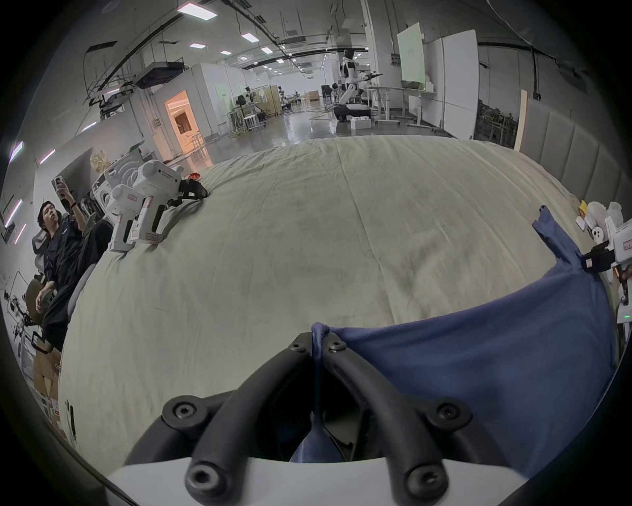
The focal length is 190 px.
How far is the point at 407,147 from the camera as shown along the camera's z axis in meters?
0.49

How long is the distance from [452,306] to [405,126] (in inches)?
144.73

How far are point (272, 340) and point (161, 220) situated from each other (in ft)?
1.73

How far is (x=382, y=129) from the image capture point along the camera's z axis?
2428 millimetres

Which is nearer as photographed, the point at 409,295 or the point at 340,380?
the point at 340,380

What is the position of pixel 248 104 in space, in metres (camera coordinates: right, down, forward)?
(-2.020, -4.460, 4.168)

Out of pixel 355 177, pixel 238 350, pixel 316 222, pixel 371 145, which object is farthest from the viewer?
pixel 371 145

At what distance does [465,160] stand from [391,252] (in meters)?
0.49

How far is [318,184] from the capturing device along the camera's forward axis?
1.232ft

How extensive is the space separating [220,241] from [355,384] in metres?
0.31

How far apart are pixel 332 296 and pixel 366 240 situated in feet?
0.31

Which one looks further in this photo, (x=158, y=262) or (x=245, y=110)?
(x=245, y=110)

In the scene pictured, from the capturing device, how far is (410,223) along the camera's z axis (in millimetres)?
258

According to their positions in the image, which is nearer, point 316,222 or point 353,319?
point 353,319

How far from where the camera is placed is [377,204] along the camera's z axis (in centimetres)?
29.9

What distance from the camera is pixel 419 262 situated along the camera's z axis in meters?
0.21

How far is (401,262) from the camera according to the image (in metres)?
0.21

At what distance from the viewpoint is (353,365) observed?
0.07m

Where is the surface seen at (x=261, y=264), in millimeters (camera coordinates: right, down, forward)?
(-75, 15, 248)

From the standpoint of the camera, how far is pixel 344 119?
2876mm

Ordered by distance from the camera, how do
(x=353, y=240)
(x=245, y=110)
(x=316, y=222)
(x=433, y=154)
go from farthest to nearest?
(x=245, y=110), (x=433, y=154), (x=316, y=222), (x=353, y=240)

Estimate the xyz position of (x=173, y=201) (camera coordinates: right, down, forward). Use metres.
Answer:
(-0.406, -0.148, 0.419)

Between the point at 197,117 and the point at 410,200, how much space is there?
7.09 metres
